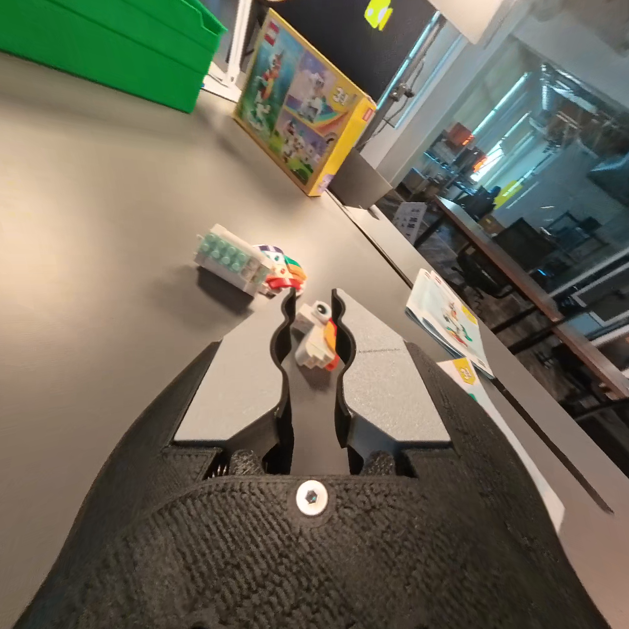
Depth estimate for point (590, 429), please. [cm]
143.4 centimeters or so.
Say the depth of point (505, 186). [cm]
Somewhere near 489.9 centimeters.
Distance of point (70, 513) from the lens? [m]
Approximately 0.096 meters.
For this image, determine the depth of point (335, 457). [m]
It's about 0.167 meters away.
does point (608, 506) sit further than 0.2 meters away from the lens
Yes
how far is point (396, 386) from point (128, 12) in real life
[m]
0.401 meters
